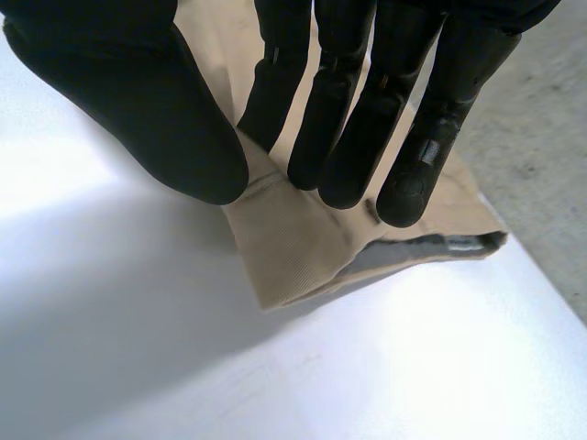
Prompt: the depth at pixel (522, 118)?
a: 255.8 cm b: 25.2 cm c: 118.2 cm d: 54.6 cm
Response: d

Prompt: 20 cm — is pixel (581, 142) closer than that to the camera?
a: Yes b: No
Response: b

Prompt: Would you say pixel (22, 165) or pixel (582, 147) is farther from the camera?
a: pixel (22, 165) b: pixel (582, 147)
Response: b

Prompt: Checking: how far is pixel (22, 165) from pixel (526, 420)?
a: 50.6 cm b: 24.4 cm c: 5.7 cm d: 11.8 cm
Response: a

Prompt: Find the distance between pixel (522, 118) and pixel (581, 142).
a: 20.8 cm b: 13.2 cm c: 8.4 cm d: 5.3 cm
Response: c

